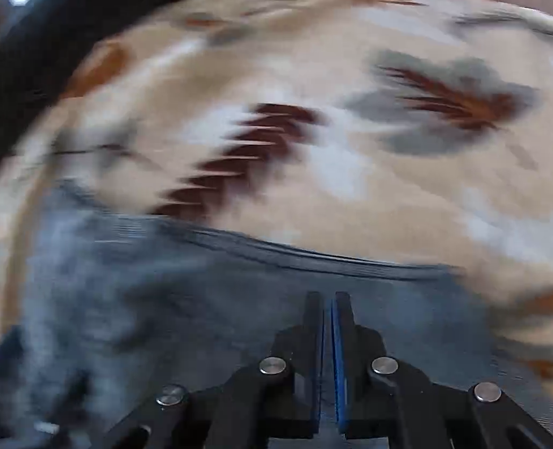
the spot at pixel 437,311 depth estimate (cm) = 14.3
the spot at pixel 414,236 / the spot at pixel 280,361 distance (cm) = 12.9
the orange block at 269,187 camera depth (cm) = not in frame
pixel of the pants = 167,308
